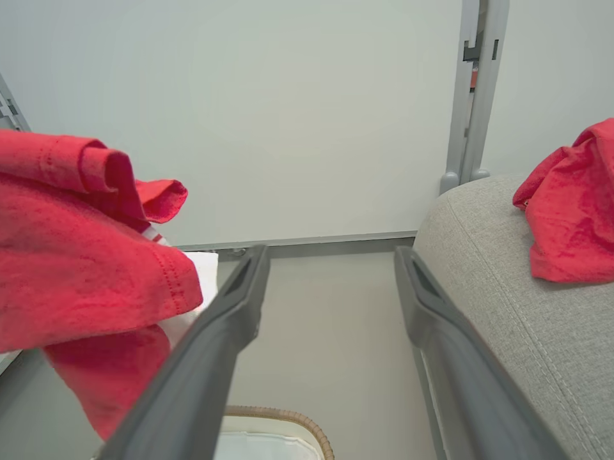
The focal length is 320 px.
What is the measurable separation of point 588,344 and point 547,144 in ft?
1.970

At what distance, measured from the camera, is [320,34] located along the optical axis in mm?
577

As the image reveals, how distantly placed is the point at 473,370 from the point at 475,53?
694mm

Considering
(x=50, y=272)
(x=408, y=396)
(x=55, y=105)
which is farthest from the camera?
(x=55, y=105)

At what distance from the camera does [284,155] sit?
0.713 metres

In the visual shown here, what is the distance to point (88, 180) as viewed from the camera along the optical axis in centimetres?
16.6

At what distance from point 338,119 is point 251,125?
18.6 centimetres

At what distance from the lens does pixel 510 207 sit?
35.8 cm

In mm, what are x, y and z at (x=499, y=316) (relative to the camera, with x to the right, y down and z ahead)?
(174, 78, 274)

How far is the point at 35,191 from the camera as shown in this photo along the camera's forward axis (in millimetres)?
169

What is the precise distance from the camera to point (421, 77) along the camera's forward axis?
60.4cm

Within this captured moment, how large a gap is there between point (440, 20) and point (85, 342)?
68.7 centimetres

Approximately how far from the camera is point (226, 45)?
0.598 metres

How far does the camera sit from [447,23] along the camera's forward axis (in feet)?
1.811

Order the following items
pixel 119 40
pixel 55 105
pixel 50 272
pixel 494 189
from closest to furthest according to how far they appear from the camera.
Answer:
pixel 50 272 → pixel 494 189 → pixel 119 40 → pixel 55 105

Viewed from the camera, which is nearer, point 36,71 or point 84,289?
point 84,289

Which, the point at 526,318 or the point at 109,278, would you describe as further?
the point at 526,318

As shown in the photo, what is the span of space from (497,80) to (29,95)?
38.67 inches

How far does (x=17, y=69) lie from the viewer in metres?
0.646

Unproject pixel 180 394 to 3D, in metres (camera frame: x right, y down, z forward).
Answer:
(-0.025, 0.032, 0.062)

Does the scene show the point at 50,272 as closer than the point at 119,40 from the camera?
Yes

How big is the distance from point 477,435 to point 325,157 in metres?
0.686

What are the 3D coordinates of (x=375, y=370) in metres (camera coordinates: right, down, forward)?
(0.129, 0.262, 0.581)
